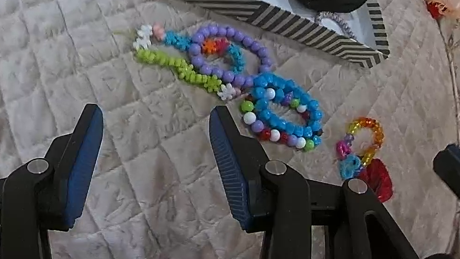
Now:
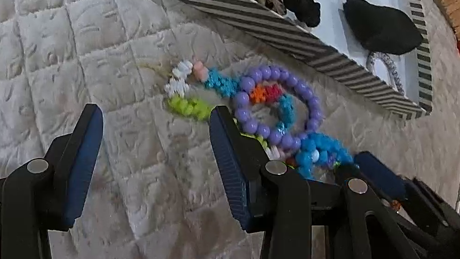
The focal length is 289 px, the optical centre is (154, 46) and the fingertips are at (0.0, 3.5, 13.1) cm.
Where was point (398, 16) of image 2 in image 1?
out of view
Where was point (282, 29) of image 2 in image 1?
out of view
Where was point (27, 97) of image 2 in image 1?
[32, 60]
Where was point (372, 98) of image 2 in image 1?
[324, 49]
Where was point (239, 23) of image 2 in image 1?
out of view
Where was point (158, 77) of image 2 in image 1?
[128, 39]
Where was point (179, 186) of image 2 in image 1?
[153, 118]
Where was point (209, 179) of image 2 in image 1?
[177, 112]
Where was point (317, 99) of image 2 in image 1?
[266, 50]
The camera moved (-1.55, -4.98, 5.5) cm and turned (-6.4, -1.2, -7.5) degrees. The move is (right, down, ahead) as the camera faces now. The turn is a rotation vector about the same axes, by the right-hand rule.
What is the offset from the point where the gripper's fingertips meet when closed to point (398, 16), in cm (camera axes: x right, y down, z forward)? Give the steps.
Match in image 1: out of view, so can't triangulate
Depth by eye ≈ 21.3 cm
Right of the camera ≈ 24.7 cm
Down from the camera ≈ -3.0 cm
From the fingertips = (right, down, depth) - fingertips = (24.7, -3.0, 21.3) - (0.0, 3.5, 13.1) = (24.7, -6.5, 8.2) cm
Between the fingers? no
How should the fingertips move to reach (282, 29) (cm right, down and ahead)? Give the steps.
Match in image 1: out of view, so can't triangulate
Depth by eye ≈ 16.8 cm
Right of the camera ≈ 8.1 cm
Down from the camera ≈ -1.1 cm
From the fingertips = (right, down, depth) - fingertips = (8.1, -1.1, 16.8) - (0.0, 3.5, 13.1) = (8.1, -4.6, 3.7) cm
Between the fingers? no
